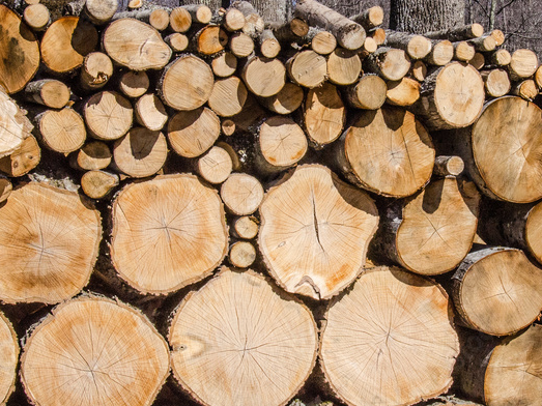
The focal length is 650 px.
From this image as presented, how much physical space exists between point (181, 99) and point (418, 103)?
3.27ft

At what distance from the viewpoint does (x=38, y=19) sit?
259 centimetres

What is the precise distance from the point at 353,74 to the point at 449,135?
60 centimetres

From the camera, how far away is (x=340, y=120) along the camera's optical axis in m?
2.80

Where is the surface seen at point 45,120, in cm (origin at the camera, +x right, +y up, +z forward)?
(-83, 31, 257)

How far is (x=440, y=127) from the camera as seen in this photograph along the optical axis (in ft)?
9.17

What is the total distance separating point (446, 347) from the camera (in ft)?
9.54

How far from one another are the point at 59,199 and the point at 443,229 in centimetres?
158

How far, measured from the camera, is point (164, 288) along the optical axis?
8.84ft

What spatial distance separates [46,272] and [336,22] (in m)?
1.61

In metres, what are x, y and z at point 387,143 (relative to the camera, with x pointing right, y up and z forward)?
(0.50, 0.26, 2.78)

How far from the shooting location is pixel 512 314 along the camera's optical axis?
9.27 feet

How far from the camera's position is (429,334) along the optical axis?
288 centimetres

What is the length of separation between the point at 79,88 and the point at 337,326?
1441 millimetres

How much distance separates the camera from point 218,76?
2702mm

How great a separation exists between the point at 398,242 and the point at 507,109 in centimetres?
77

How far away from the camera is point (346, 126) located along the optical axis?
2.82m

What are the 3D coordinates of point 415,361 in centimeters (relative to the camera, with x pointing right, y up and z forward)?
(64, -71, 286)
